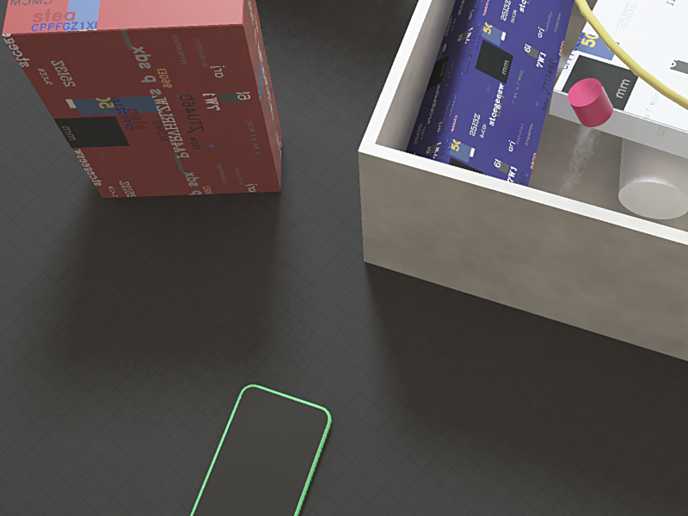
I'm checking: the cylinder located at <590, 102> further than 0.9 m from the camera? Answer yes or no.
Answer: No.
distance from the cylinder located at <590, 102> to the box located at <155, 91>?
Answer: Approximately 0.301 m.
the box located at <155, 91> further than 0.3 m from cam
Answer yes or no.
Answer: Yes.
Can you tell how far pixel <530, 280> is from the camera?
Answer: Approximately 0.628 m.
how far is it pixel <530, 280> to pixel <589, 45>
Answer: Approximately 0.188 m.
